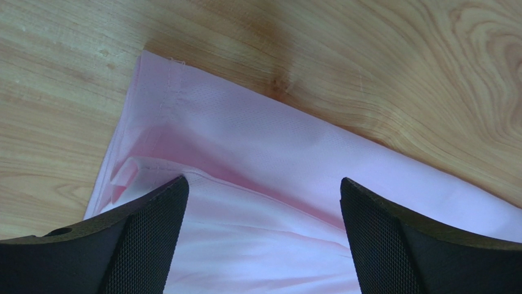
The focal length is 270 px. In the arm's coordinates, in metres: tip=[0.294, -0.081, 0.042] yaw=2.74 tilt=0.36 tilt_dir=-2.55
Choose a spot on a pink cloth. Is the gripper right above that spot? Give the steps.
Pink cloth: at (263, 158)
Going straight down, the gripper lands at: (254, 154)
Offset right in the image ≈ 0.006 m
Offset up in the image ≈ -0.006 m
Image right, in the arm's axes = (cos(yaw), sin(yaw)) = (cos(2.74), sin(2.74)) = (-0.920, 0.391)
Image up, in the arm's axes = (-sin(yaw), cos(yaw)) = (-0.391, -0.920)
Move = offset right · image right + offset up · image up = 0.006 · (-0.920, 0.391) + (-0.006) · (-0.391, -0.920) = (-0.003, 0.008) m
Goal = tip + move = (0.294, -0.081) + (-0.003, 0.008) = (0.291, -0.073) m
Distance to move = √((-0.003)² + 0.008²) = 0.009 m
Lined up (within 0.02 m)? 0.009 < 0.02, so yes
